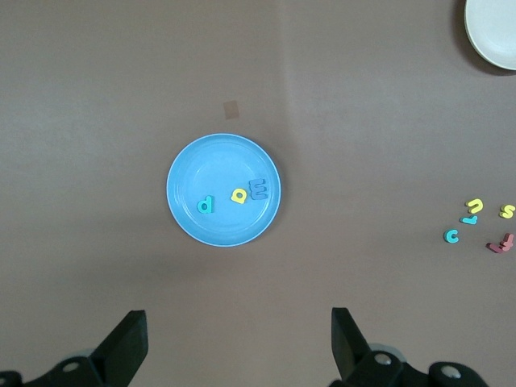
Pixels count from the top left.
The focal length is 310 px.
**Question:** How should I move — left/right, up/down — so the gripper aims at the blue plate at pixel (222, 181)? Use cm. No need to be exact.
**Answer:** Left by 6 centimeters and up by 5 centimeters

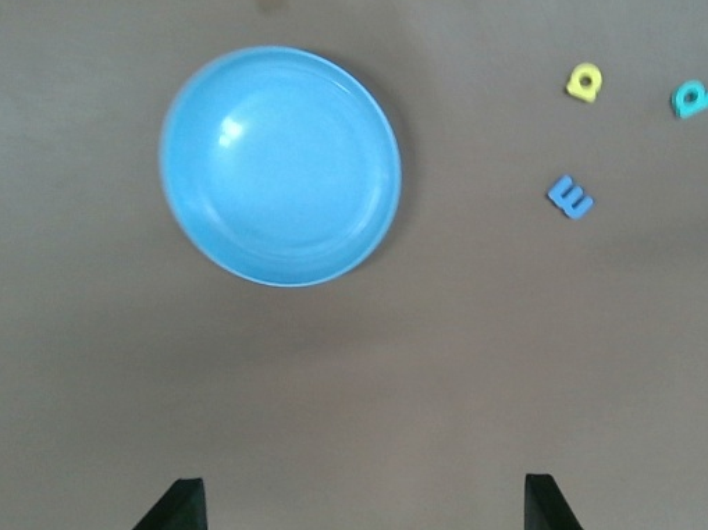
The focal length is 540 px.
**Question:** How should I move — left/right, up/down — so the gripper aims at the blue plate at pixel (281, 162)? Use cm. No need to be exact.
**Answer:** Left by 9 centimeters and up by 14 centimeters

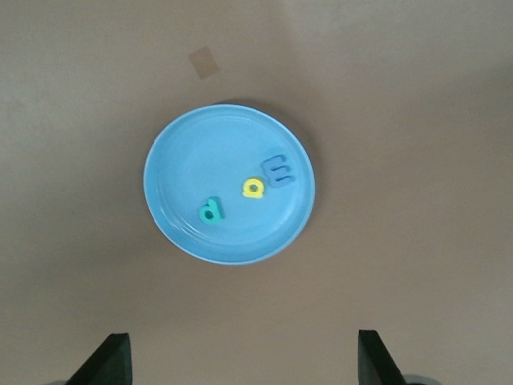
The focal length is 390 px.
**Question:** How should I move — left/right, up/down — so the gripper aims at the blue plate at pixel (231, 189)? Use cm. No need to be exact.
**Answer:** Left by 4 centimeters and up by 4 centimeters

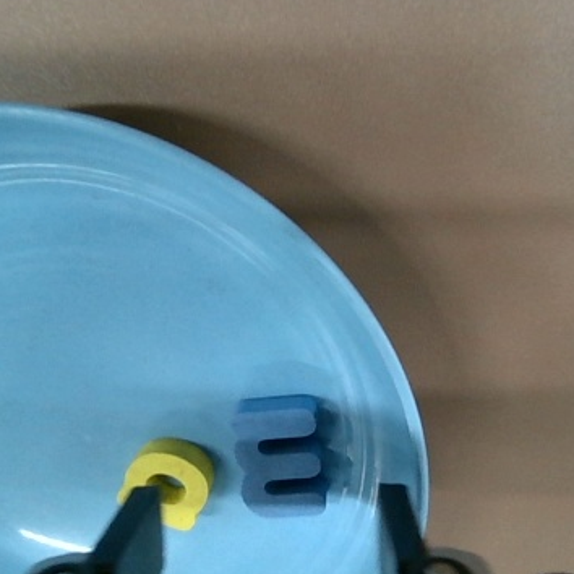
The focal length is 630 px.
**Question:** How should I move — left/right, up/down — so the gripper aims at the blue plate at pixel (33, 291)? Use cm. No need to be exact.
**Answer:** Left by 6 centimeters and up by 6 centimeters

